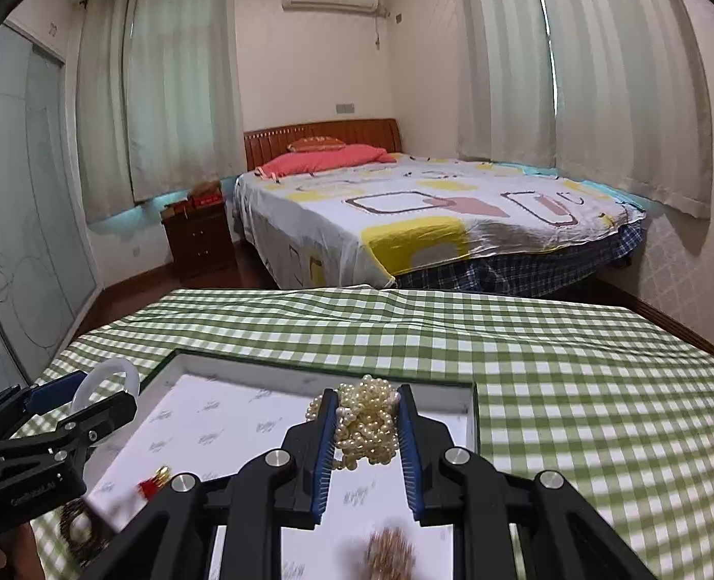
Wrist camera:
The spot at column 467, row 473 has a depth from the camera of 5.9 centimetres.
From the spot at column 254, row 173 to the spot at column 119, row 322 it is 178.8 centimetres.
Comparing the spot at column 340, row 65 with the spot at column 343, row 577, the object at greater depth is the spot at column 340, row 65.
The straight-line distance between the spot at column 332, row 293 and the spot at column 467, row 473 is 43.2 centimetres.
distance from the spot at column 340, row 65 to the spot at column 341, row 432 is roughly 292.8 centimetres
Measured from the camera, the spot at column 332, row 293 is 48.5 centimetres away.
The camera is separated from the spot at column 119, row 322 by 50.1 centimetres.
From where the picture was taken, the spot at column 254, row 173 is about 203.5 centimetres away.
